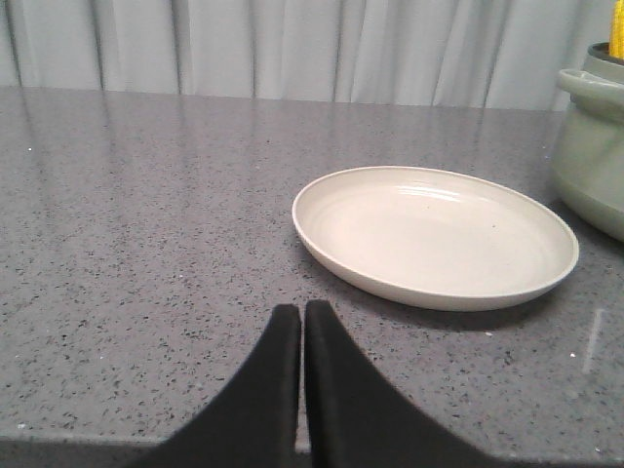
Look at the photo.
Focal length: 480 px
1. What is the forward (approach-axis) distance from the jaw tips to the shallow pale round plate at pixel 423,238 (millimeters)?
231mm
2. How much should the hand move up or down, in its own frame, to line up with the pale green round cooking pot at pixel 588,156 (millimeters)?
down 23mm
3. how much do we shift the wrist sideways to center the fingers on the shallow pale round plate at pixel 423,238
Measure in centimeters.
right 10cm
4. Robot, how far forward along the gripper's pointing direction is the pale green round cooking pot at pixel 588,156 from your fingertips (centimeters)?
25cm
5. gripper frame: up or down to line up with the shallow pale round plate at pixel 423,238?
down
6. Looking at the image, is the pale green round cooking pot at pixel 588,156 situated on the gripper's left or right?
right
